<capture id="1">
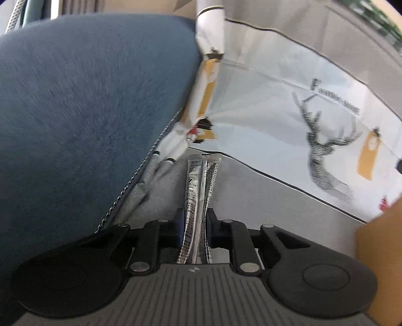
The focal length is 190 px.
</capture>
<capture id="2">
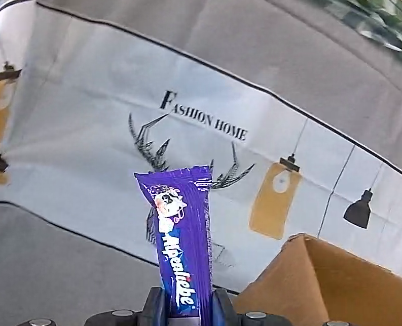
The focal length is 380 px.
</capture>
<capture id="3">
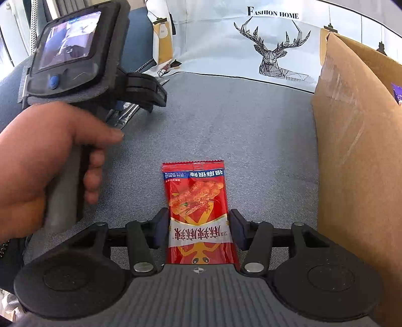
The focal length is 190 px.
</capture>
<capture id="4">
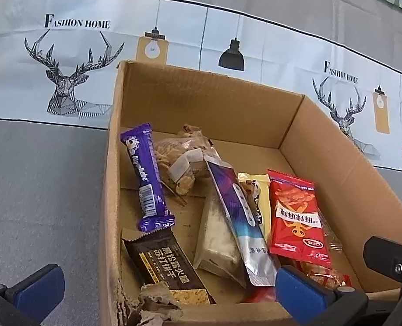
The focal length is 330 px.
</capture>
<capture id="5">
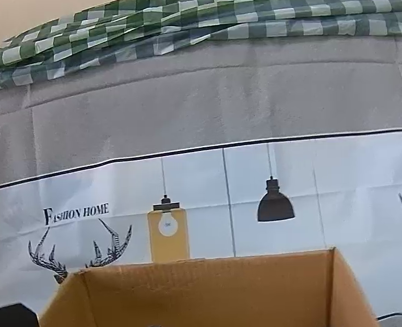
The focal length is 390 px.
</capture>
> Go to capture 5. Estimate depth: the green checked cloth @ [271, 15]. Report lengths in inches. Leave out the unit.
24.0
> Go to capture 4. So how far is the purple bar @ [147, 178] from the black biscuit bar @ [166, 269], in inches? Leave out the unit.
4.1
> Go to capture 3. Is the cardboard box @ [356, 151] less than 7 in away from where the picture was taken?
Yes.
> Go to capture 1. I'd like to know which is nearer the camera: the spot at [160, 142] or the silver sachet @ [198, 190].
silver sachet @ [198, 190]
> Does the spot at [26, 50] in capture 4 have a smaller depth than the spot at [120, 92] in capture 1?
No.
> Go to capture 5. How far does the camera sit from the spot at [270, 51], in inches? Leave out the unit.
24.4
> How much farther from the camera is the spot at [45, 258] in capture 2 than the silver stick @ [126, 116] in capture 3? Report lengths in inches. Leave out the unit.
2.3
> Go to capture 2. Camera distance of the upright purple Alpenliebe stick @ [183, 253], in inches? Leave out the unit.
5.5
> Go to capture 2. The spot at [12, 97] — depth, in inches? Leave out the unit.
15.7
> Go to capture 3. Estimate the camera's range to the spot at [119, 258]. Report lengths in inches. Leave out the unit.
5.5
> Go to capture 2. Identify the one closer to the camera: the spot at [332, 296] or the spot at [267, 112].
spot at [332, 296]
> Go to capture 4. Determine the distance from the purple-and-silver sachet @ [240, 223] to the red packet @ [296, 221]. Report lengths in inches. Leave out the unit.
2.7
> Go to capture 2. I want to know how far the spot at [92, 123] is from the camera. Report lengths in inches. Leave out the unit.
18.9
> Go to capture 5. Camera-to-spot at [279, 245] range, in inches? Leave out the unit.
22.6
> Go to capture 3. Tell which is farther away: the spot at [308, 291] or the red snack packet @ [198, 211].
red snack packet @ [198, 211]
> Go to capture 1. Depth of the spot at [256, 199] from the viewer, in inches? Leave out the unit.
8.6
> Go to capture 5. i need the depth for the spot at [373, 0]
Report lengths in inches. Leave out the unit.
23.9
